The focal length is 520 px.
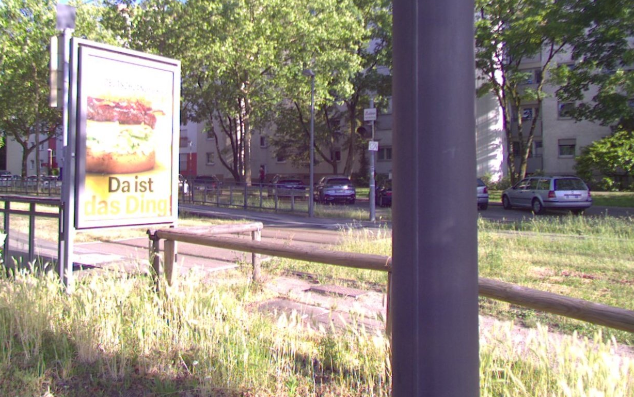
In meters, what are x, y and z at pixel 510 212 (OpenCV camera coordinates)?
(7.89, 0.52, 22.77)

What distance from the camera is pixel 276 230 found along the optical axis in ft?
44.3

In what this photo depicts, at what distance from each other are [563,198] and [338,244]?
510 inches

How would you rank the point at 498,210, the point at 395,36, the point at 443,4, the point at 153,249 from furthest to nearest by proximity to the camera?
1. the point at 498,210
2. the point at 153,249
3. the point at 395,36
4. the point at 443,4

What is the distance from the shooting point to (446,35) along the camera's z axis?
6.45 ft

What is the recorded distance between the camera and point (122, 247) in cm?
946

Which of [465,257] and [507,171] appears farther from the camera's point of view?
[507,171]

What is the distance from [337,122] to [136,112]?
148 feet

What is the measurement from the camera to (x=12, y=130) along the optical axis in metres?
47.7

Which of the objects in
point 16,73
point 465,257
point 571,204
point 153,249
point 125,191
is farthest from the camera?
point 16,73

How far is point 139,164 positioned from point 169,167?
0.42m

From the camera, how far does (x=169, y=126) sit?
596 centimetres

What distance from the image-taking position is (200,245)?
32.6 ft

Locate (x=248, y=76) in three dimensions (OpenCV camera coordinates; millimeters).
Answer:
(-4283, -7389, 31407)

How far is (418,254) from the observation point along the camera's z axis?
881 cm

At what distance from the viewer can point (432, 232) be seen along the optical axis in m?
12.1

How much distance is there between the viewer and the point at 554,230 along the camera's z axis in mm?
13172

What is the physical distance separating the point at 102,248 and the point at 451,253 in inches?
241

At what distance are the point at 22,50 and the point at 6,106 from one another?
30.0ft

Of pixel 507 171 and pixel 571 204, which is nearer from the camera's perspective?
pixel 571 204

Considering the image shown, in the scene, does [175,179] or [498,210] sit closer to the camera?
[175,179]

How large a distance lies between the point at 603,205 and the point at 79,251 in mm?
23233

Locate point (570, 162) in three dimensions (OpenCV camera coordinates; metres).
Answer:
(18.25, -2.64, 40.52)
